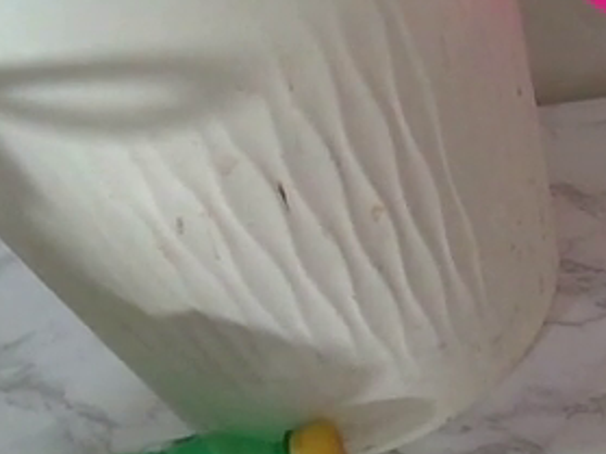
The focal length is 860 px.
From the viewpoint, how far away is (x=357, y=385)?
333 mm

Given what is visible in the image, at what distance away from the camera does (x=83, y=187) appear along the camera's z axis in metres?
0.267

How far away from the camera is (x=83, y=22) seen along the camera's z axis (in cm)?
22.9

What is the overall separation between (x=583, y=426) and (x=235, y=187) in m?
0.178

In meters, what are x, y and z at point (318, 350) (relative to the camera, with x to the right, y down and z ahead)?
(0.006, 0.047, 0.319)

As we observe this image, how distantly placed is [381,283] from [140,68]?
0.381 feet

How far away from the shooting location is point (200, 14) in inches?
9.19

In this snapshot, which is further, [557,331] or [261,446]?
[557,331]

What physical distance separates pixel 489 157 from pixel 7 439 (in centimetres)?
32.2

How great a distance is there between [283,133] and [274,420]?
5.36 inches

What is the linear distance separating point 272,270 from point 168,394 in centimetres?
9.3

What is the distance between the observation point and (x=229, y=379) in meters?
0.330

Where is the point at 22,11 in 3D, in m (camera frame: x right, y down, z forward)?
(-0.070, -0.053, 0.227)

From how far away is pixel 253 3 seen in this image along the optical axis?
23.6cm

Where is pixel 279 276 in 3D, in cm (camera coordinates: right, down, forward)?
(-0.8, 1.7, 29.3)

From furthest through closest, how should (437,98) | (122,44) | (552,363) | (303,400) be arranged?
(552,363)
(303,400)
(437,98)
(122,44)

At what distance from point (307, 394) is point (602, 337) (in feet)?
0.448

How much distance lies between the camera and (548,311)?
389 millimetres

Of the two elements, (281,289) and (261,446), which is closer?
(281,289)

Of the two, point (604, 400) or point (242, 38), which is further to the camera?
point (604, 400)

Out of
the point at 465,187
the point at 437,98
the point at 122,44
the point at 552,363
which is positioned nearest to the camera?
the point at 122,44

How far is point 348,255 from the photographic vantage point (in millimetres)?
295

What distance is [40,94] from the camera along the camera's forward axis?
9.62 inches
